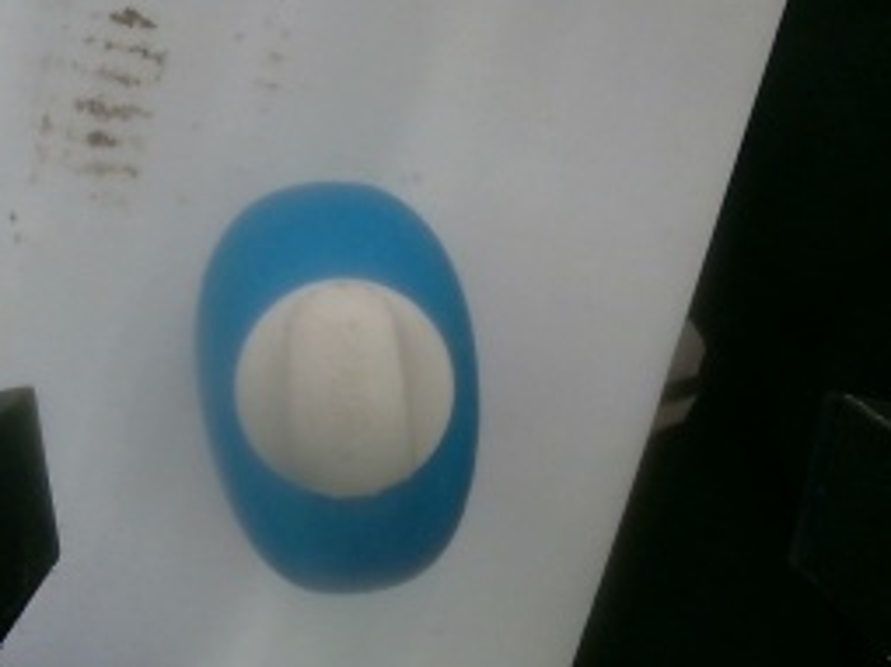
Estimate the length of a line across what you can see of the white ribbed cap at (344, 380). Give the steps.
Physical size ≈ 3.3 cm
Endpoints: (344, 281), (344, 497)
Apparent size = 497 − 281 = 216 px
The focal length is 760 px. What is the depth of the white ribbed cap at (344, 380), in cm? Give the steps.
Distance = focal length × physical size ÷ apparent size = 760 × 3.3 ÷ 216 = 11.6 cm
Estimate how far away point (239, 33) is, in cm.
28.2
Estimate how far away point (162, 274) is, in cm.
29.0
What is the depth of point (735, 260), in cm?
41.7
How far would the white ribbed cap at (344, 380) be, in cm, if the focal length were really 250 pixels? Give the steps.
Distance = focal length × physical size ÷ apparent size = 250 × 3.3 ÷ 216 = 3.8 cm
